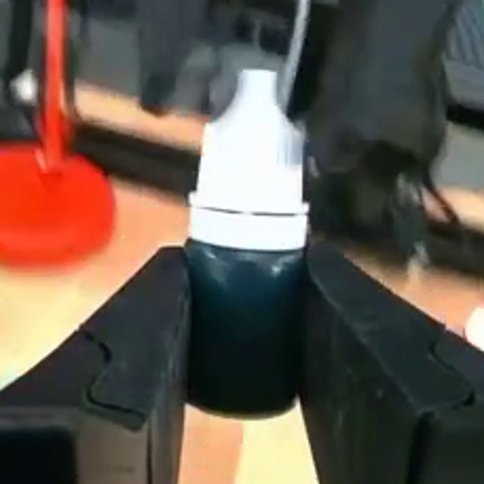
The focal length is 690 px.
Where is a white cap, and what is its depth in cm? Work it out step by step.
Location: (248, 210)
Edge pixels: (248, 70), (248, 248)
Span in the image = 248 − 70 = 178 px
Actual span ≈ 2.7 cm
Depth = focal length × actual span ÷ span in the image = 690 × 2.7 ÷ 178 = 10.5 cm
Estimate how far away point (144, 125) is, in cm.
75.1
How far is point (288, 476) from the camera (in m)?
0.404
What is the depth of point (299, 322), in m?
0.094
